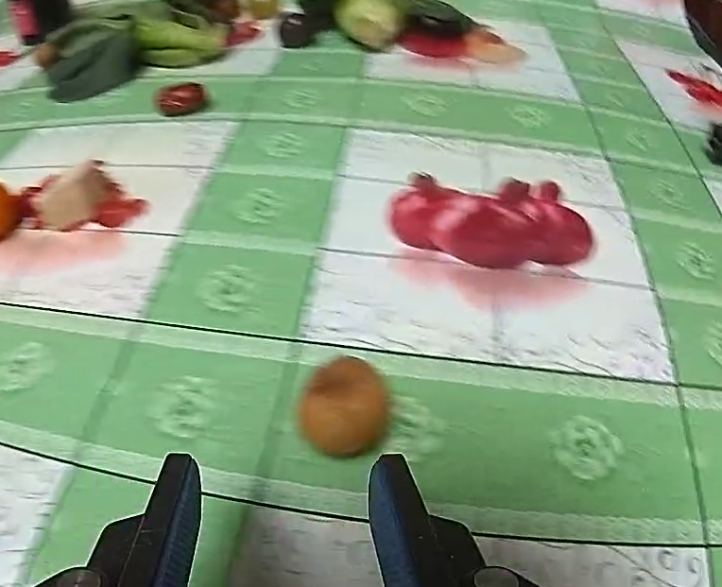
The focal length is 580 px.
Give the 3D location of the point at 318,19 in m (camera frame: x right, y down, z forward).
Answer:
(-0.025, -0.191, 0.374)

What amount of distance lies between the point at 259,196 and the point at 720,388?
205 mm

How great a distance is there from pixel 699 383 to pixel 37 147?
34.8 cm

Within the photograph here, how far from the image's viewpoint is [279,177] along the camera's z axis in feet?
0.86

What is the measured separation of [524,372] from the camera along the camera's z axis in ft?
0.62

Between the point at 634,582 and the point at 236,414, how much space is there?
0.427ft

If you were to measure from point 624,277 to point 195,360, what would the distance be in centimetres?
16.9

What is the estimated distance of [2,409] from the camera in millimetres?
170

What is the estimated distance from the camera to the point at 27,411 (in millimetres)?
171

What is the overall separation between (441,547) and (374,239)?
15.8 centimetres

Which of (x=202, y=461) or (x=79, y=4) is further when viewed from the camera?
(x=79, y=4)

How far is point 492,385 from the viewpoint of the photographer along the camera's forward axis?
0.605 ft

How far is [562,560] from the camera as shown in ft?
0.47

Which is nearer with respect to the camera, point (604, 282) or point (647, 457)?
point (647, 457)

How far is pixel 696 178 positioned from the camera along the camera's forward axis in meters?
0.28

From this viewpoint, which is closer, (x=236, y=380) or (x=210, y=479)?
(x=210, y=479)

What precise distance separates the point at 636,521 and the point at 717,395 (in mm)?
64

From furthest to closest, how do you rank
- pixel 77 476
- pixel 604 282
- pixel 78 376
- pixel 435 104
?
pixel 435 104 → pixel 604 282 → pixel 78 376 → pixel 77 476

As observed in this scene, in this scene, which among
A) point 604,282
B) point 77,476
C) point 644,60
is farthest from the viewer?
point 644,60

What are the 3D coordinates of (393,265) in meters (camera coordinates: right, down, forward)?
(0.013, -0.011, 0.223)

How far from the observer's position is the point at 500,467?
164 mm

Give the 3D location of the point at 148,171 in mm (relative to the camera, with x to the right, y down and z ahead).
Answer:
(-102, -61, 268)

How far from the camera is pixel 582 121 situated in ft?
1.02
